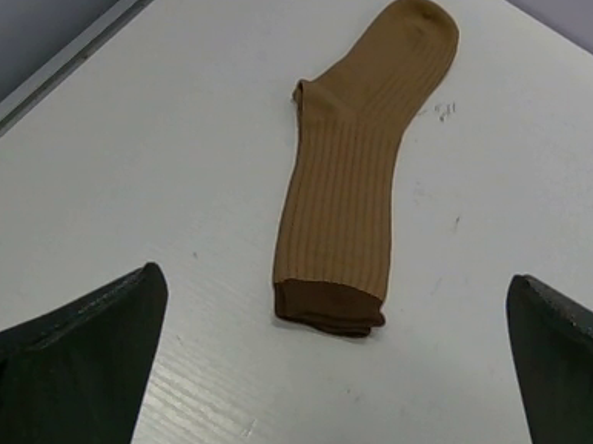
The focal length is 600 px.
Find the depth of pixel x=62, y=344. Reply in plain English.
That's 4.1 inches.
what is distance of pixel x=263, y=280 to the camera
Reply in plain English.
16.0 inches from the camera.
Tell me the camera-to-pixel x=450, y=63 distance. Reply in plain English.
About 20.1 inches.
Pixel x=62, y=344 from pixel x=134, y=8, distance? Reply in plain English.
Somewhere around 18.1 inches.
